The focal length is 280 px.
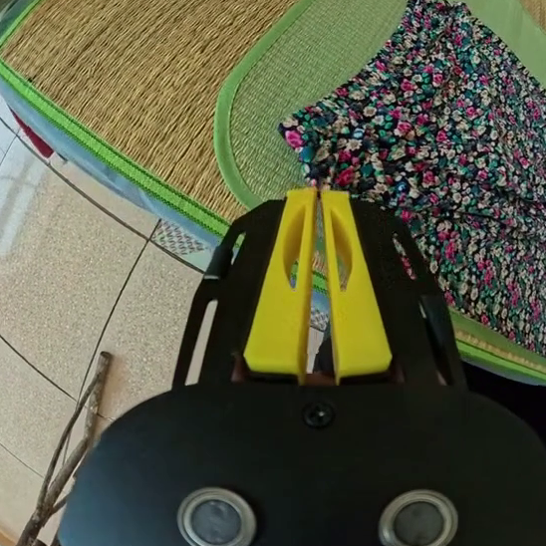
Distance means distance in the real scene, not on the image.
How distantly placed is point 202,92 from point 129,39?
99 millimetres

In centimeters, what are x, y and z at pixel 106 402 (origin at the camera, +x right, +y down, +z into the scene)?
(-51.4, 41.8, 76.7)

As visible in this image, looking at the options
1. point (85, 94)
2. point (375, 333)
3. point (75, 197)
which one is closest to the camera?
point (375, 333)

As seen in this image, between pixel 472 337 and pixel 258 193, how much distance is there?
27.8 centimetres

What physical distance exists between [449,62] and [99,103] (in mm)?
374

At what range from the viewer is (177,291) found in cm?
74.7

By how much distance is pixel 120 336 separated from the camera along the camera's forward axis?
2.433 ft

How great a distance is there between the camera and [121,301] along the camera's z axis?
0.727m

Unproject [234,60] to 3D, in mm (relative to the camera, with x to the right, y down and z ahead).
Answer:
(-41, -181, 198)

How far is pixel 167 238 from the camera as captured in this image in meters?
0.716

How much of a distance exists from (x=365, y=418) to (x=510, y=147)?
15.96 inches

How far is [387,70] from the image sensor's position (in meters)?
0.205

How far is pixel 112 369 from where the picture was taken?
0.753m

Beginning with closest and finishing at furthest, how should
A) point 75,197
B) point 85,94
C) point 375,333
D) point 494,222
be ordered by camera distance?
1. point 375,333
2. point 85,94
3. point 494,222
4. point 75,197

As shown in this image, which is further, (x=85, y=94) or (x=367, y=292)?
(x=85, y=94)

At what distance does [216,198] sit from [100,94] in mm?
143

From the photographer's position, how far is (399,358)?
0.215 feet

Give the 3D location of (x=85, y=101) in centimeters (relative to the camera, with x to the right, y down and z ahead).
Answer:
(-17.1, -13.3, 18.5)

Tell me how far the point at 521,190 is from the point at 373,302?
0.322 metres

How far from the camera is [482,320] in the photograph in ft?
0.873

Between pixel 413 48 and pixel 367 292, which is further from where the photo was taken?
pixel 413 48

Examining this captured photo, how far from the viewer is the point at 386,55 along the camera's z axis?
0.211 meters

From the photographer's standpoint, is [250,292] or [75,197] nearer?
[250,292]
